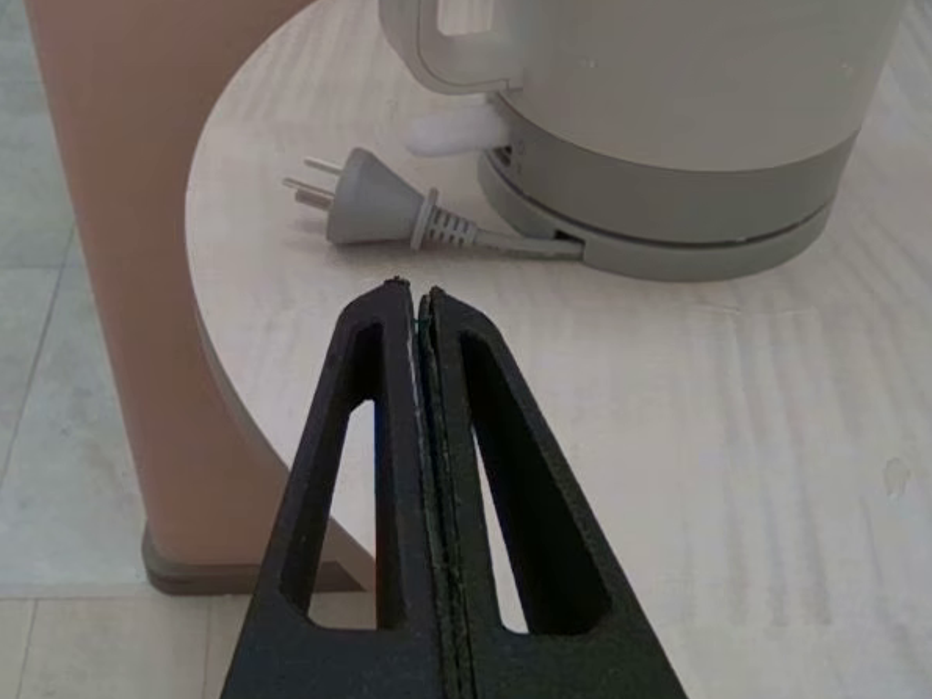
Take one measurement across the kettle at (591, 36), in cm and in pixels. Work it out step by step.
Actual span ≈ 16.9 cm
Opposite edges: (387, 36), (892, 36)
Span in the image = 892 - 387 = 505 px
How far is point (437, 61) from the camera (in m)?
0.362
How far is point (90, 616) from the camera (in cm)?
118.5
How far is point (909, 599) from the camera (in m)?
0.286
